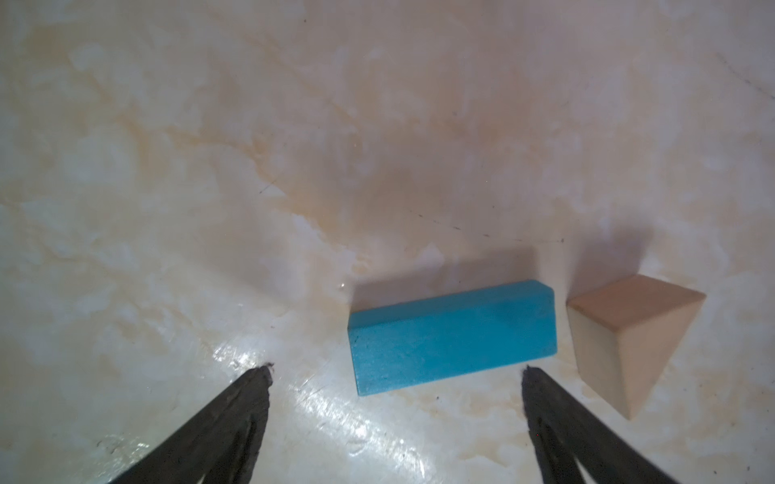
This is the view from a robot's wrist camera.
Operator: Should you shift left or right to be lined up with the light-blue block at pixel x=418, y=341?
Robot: right
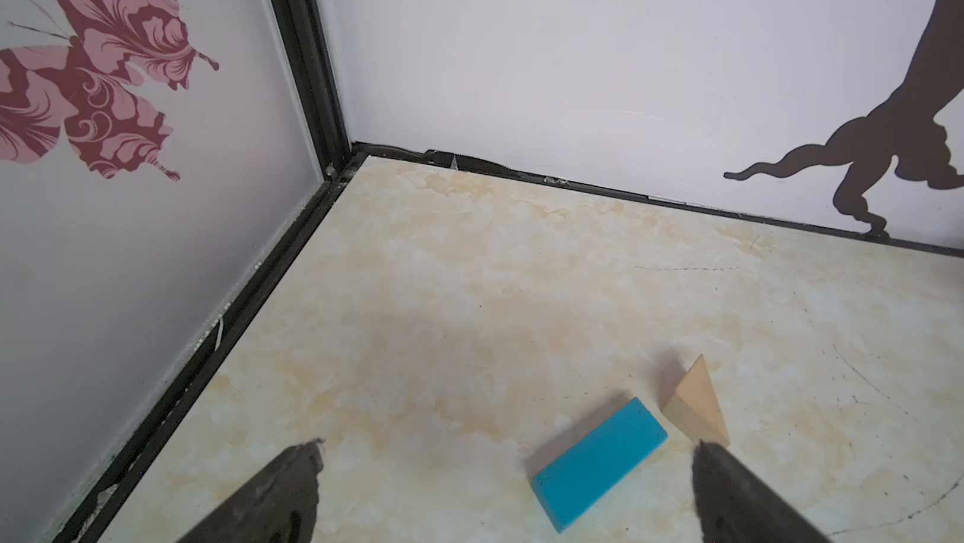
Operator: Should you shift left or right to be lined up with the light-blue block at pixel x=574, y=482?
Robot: right
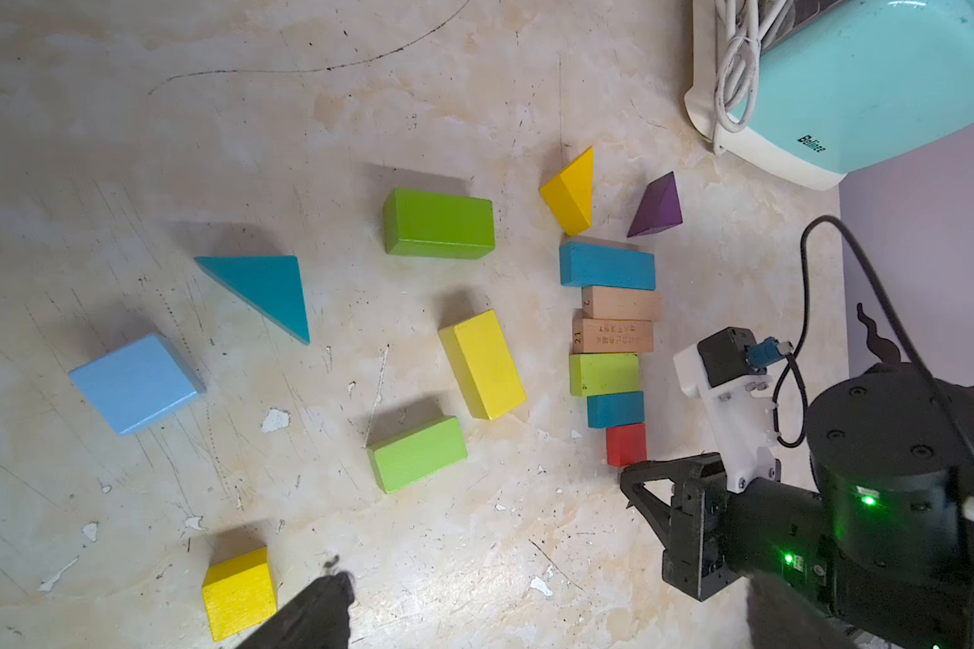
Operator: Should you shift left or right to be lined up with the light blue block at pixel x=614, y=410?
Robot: right
